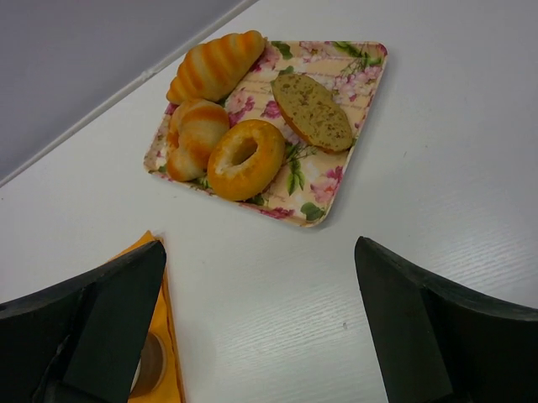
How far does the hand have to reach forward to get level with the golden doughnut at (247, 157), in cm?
19.9 centimeters

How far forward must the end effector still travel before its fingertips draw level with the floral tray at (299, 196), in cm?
15.0 centimeters

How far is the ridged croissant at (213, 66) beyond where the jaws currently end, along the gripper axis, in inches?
12.4 inches

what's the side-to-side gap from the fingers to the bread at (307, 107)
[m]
right by 0.044 meters

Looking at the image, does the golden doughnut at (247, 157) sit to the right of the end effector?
no

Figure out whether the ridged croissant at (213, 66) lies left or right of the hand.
left

